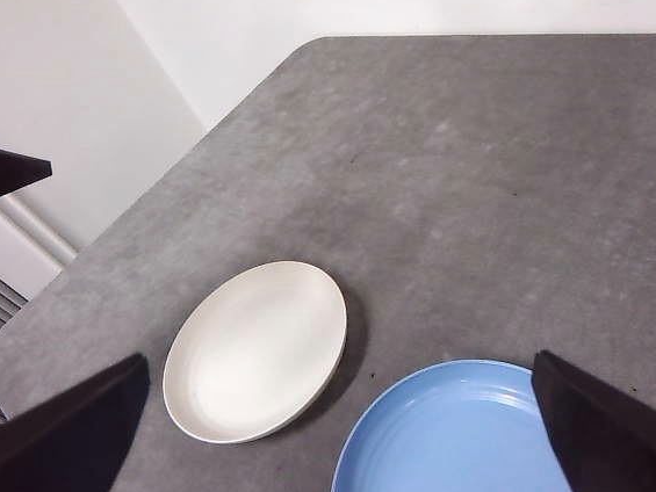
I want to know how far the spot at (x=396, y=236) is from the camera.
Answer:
Around 57.3 centimetres.
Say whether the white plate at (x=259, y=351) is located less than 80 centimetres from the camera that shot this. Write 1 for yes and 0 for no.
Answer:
1
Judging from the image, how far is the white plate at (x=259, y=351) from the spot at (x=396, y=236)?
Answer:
Around 19.1 centimetres, point to point.
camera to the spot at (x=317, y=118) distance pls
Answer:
It's roughly 80.4 centimetres from the lens.
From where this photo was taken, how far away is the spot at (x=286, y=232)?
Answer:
Roughly 65.3 centimetres.
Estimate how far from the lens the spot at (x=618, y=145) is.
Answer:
Looks like 53.0 centimetres.
